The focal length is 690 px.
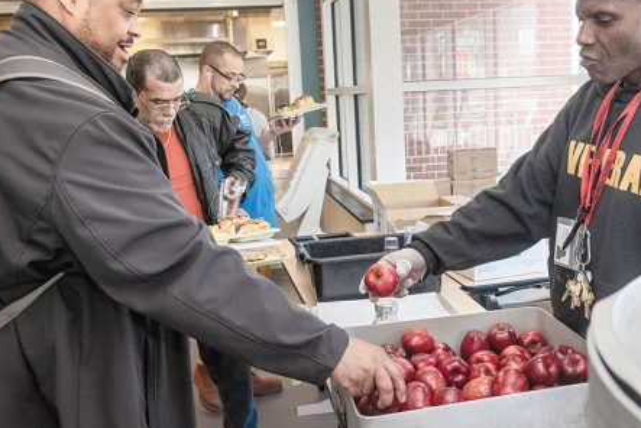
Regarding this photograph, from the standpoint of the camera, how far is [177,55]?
6.90 m

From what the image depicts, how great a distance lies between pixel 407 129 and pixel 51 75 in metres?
3.27

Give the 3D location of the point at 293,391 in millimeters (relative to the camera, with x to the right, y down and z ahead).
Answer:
(-143, 942, 3690)

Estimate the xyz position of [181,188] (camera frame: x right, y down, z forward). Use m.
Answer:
(-0.60, -0.11, 3.09)

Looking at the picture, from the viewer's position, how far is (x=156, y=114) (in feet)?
9.25

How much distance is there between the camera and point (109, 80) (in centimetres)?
147

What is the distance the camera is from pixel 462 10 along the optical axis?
4.29m

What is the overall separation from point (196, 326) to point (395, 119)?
126 inches

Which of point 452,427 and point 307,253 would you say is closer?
point 452,427

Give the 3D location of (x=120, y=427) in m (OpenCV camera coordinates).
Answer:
(-0.36, 0.39, 1.30)

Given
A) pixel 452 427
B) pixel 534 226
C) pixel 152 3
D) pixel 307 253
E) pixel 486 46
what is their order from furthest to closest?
pixel 152 3
pixel 486 46
pixel 307 253
pixel 534 226
pixel 452 427

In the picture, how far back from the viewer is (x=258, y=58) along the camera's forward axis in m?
6.90

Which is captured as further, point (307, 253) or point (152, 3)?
point (152, 3)

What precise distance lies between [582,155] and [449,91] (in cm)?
282

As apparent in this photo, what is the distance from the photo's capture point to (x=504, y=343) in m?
1.43

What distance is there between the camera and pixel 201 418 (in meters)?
3.42

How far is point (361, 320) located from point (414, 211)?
1.14m

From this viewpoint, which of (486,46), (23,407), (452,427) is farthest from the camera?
(486,46)

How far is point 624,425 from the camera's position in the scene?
13.1 inches

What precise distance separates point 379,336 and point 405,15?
3182 mm

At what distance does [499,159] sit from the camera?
4.50 meters

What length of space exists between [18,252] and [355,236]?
4.94 ft
